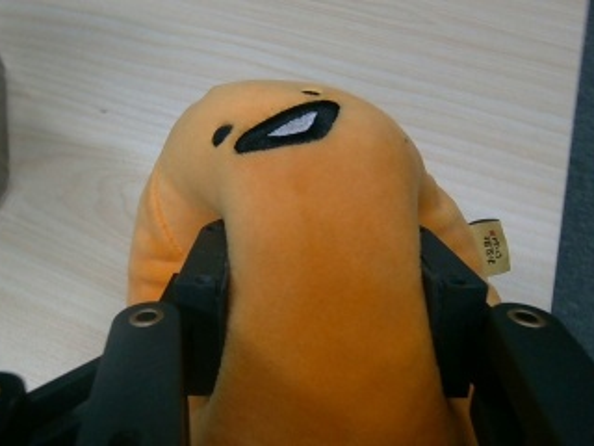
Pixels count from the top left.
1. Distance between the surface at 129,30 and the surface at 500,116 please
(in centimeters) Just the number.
23.3
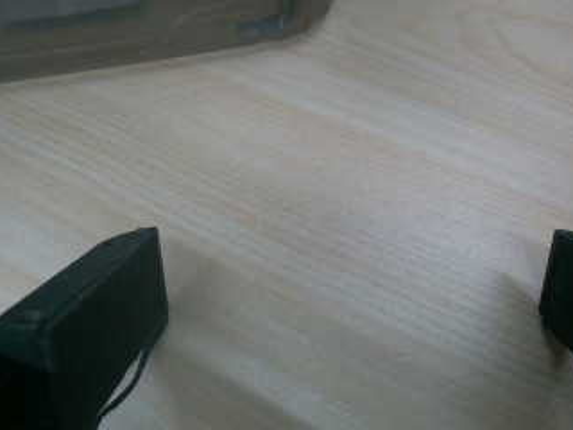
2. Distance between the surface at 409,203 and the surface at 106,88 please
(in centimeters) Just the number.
10.7
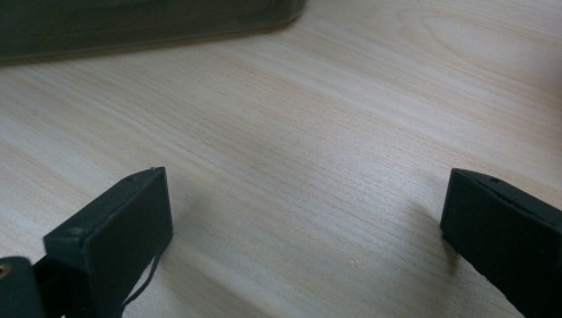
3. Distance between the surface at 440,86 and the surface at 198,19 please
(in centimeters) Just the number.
11.9
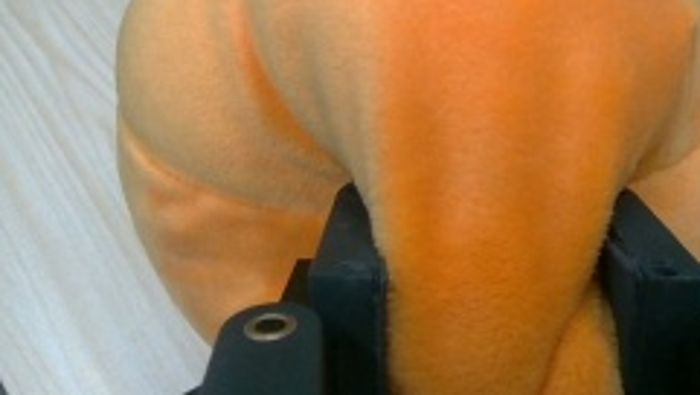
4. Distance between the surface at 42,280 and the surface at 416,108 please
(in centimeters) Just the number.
18.5
